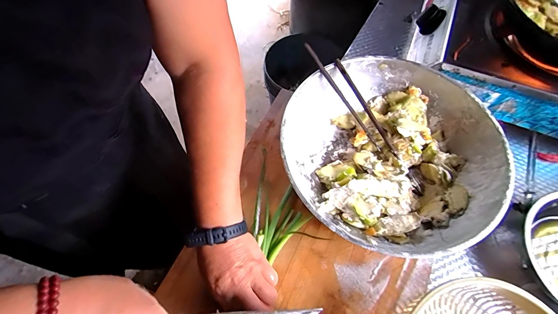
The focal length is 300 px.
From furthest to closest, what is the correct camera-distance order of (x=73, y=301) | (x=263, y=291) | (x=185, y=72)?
(x=263, y=291), (x=185, y=72), (x=73, y=301)

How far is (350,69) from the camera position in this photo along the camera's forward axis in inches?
19.28

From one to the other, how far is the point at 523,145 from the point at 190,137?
1.830ft

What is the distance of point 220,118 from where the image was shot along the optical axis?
0.32 metres

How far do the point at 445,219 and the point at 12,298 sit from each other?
461 millimetres

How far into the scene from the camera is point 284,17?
5.665ft

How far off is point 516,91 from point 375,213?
0.31 metres

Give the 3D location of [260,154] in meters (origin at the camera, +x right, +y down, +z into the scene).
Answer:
(-0.032, -0.004, 0.512)

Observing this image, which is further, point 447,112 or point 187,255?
point 447,112

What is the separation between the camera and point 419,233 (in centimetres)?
41.1

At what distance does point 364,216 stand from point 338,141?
14.9 centimetres

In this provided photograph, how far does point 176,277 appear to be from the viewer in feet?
1.33

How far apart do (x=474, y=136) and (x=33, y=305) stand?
54.4cm

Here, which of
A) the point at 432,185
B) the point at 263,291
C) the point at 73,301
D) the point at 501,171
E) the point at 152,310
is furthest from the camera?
the point at 432,185

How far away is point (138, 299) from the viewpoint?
269 millimetres

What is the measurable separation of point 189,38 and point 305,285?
0.33m

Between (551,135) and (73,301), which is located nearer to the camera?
(73,301)

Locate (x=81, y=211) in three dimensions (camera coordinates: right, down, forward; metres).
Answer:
(-0.313, 0.087, 0.473)

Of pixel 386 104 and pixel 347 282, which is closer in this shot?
pixel 347 282

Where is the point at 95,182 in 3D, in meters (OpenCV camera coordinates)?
(-0.229, 0.031, 0.371)

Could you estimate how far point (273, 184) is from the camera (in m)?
0.48

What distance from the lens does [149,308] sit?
26.8cm

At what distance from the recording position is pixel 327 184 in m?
0.46
